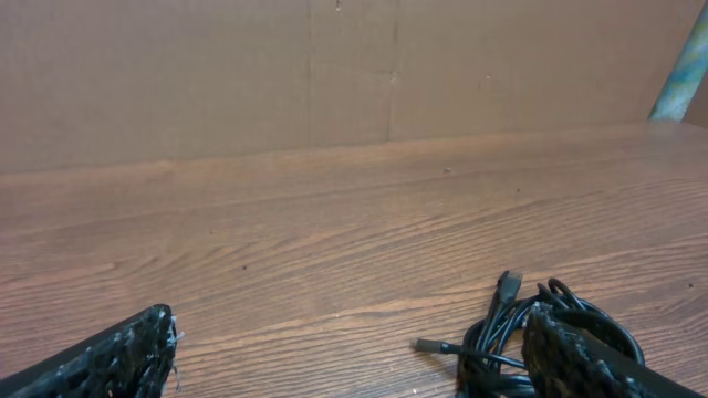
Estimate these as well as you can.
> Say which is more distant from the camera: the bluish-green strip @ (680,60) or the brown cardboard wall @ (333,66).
The bluish-green strip, I'd say.
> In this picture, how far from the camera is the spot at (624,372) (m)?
The depth is 0.064 m.
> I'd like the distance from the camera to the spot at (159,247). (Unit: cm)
It's roughly 38.2 cm from the lens.
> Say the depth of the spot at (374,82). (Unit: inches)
I'd say 24.4 in.
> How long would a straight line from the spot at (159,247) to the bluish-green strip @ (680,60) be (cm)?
About 109.7 cm apart.
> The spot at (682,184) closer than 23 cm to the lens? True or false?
false
